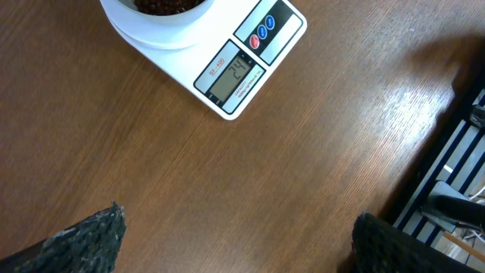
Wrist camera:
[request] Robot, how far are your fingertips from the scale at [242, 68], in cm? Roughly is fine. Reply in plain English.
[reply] Something like 22cm.
